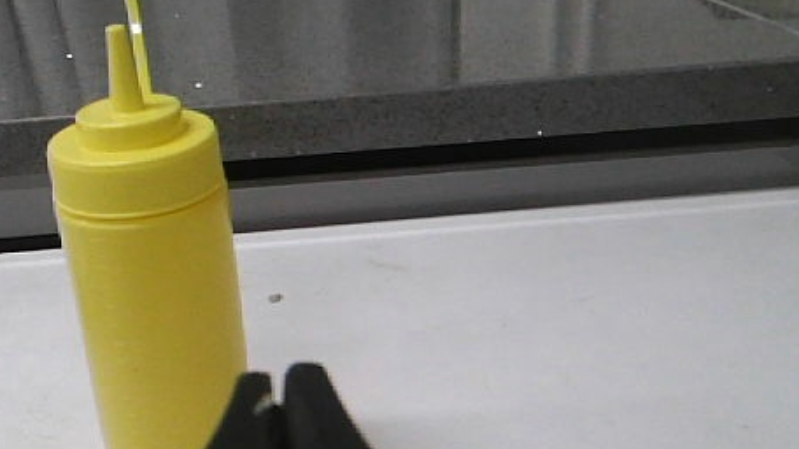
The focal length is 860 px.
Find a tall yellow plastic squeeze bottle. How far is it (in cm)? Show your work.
Pixel: (139, 186)
Edge pixels: (67, 259), (230, 228)
Size in pixels = √((230 - 67)² + (259 - 228)²) = 166 px
Actual size ≈ 5.9 cm
Depth = focal length × actual size / size in pixels = 860 × 5.9 / 166 = 30.6 cm
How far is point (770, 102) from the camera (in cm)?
57.1
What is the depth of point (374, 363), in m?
0.447
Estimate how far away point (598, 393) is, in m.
0.410
